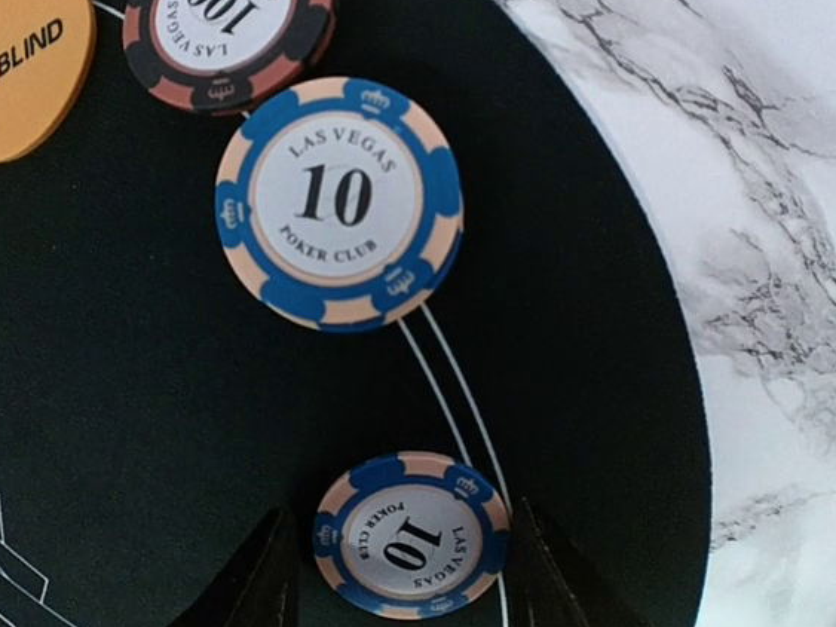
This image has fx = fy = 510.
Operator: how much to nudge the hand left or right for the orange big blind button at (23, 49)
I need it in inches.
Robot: Something like 3.4 in to the left.
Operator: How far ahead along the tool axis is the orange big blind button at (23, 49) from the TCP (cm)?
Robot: About 4.1 cm, forward only.
